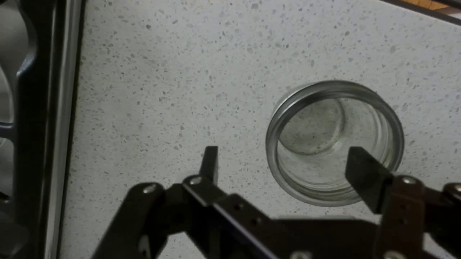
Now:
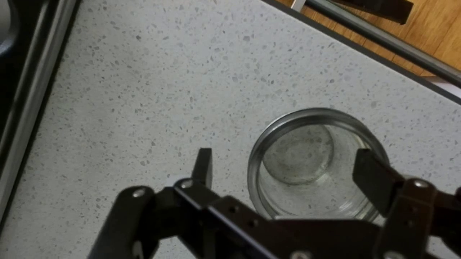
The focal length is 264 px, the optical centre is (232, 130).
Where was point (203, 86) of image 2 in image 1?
[220, 63]
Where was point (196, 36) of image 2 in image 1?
[204, 13]
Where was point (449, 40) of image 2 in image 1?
out of view
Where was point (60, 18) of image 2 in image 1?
[71, 22]
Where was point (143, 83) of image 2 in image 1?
[162, 71]
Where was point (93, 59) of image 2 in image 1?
[110, 57]
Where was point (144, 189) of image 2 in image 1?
on the gripper
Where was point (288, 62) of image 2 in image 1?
[300, 23]
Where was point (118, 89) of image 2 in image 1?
[139, 82]
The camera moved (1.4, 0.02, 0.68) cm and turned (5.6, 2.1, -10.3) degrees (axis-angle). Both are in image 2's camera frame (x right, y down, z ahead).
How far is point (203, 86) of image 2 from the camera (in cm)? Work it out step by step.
In image 1: (220, 63)
Lens distortion: small
Without the rotation = (220, 63) rotated by (-5.6, -2.1, 10.3) degrees = (220, 88)
Disparity in x = 220 - 203 = 17 px
Pixels from centre = 220 - 232 = -12 px
Depth = (focal length * move right - pixels from centre * move ahead) / disparity = (264 * 1.4 - (-12) * 0.68) / 17 = (369.6 - (-8.16)) / 17 = 377.76 / 17 = 22.2 cm
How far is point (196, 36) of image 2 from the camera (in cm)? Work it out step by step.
In image 1: (204, 13)
Lens distortion: small
Without the rotation = (204, 13) rotated by (-5.6, -2.1, 10.3) degrees = (214, 38)
Disparity in x = 214 - 196 = 18 px
Pixels from centre = 214 - 232 = -18 px
Depth = (focal length * move right - pixels from centre * move ahead) / disparity = (264 * 1.4 - (-18) * 0.68) / 18 = (369.6 - (-12.24)) / 18 = 381.84 / 18 = 21.2 cm
